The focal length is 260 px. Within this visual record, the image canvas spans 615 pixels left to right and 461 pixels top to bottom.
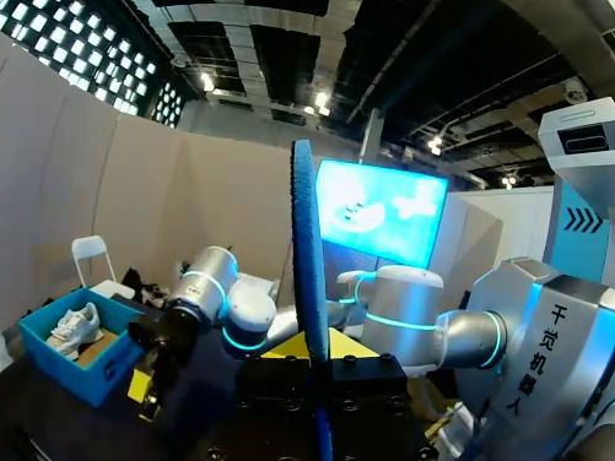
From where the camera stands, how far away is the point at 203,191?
2496 mm

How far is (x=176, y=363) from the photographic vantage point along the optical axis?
0.325 metres

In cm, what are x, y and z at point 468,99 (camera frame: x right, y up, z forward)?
(421.9, 350.7, 528.8)

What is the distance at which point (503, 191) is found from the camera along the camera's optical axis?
254.5 centimetres

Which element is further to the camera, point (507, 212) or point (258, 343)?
point (507, 212)

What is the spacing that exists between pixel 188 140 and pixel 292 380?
115.04 inches

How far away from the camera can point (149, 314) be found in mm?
955

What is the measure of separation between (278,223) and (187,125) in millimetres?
8270

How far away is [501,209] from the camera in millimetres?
2544

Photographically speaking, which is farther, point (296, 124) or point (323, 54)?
point (296, 124)

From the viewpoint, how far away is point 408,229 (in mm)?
1711

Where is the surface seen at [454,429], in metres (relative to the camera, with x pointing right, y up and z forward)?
(0.873, -1.226, 1.035)

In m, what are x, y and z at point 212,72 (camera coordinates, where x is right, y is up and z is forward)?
(-3.218, 5.209, 7.070)

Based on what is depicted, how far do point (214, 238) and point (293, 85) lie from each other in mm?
6621

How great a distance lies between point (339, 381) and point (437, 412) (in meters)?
2.454

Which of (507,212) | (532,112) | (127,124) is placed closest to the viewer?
(127,124)

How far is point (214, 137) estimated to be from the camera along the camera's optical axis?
2.464 meters

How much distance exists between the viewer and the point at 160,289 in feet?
7.305

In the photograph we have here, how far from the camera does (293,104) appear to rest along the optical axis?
26.611ft

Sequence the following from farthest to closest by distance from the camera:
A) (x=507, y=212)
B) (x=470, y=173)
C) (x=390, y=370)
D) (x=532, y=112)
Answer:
(x=470, y=173) > (x=532, y=112) > (x=507, y=212) > (x=390, y=370)

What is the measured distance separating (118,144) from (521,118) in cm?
857.8

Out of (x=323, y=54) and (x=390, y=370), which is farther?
(x=323, y=54)

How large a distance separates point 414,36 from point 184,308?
19.683 feet
